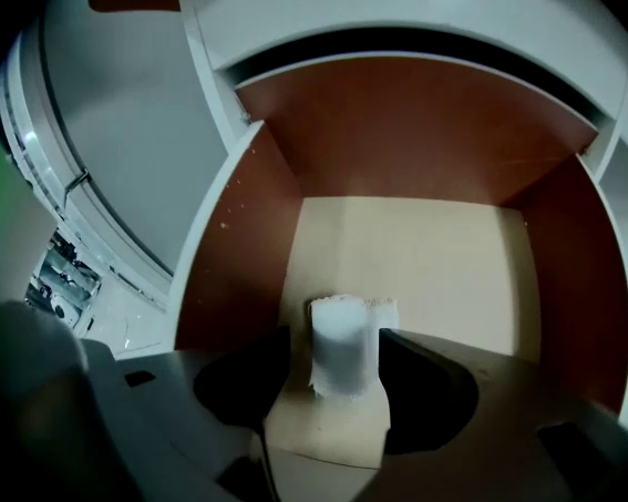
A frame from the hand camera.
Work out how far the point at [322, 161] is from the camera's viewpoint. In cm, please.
Around 12.7 centimeters.
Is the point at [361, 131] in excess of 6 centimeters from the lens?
yes
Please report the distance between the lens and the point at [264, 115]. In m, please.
I'd estimate 0.096 meters.
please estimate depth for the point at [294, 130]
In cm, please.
Maybe 10.4 centimeters.
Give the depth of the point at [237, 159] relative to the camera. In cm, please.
I'd say 8.8 centimeters.
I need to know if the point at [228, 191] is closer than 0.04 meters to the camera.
no
